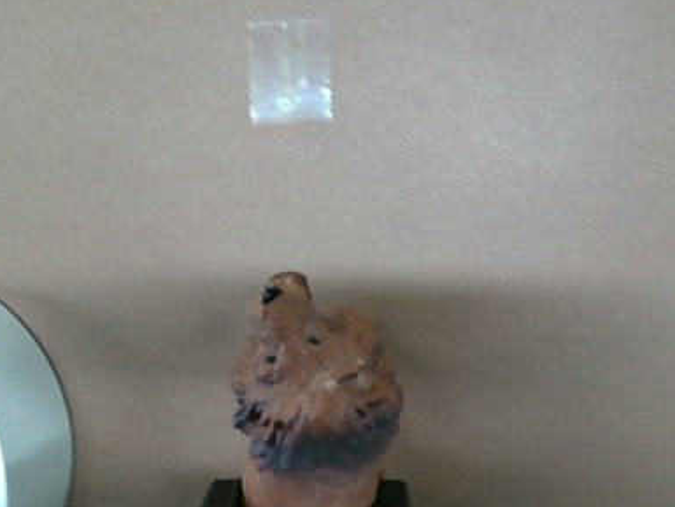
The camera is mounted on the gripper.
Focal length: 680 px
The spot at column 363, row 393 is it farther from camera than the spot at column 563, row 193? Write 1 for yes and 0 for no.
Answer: 0
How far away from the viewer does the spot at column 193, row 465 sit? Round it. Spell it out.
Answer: twenty-one centimetres
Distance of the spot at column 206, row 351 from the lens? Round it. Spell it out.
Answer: twenty-one centimetres
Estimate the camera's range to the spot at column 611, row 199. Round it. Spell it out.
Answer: nineteen centimetres
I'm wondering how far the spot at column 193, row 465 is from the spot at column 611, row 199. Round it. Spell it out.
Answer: fifteen centimetres
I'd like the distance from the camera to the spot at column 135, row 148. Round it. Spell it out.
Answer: twenty centimetres
